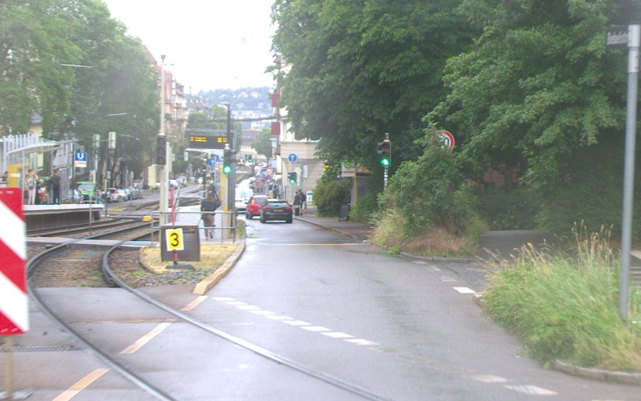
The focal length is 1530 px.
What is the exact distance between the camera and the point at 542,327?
582 inches

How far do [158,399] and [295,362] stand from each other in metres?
2.46

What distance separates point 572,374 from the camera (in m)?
12.1

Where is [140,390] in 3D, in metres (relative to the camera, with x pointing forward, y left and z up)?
(10.56, 1.24, -1.30)

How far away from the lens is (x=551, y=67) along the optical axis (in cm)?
3163

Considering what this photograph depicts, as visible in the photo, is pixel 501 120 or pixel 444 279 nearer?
pixel 444 279

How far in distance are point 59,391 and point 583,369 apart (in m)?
4.36

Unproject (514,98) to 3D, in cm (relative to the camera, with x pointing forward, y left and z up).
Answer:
(3475, -441, 231)

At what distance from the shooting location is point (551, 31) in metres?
29.9

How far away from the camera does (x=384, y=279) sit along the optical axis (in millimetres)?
23978

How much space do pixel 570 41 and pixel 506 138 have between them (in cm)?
529

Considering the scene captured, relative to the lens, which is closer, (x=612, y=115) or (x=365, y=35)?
(x=612, y=115)

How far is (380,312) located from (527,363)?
16.2 feet

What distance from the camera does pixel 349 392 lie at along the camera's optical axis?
1098 centimetres

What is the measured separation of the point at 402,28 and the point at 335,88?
5.10 meters

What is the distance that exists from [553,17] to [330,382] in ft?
73.2

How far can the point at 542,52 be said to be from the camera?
31236mm

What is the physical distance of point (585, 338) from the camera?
12942 mm

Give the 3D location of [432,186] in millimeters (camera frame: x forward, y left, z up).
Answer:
(34227, -2501, 311)

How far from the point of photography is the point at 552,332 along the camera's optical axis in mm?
13252

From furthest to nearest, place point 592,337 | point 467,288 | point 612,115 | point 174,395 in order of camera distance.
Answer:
point 612,115, point 467,288, point 592,337, point 174,395

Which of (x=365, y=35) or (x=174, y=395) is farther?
(x=365, y=35)

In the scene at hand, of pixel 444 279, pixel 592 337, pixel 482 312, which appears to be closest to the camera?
pixel 592 337
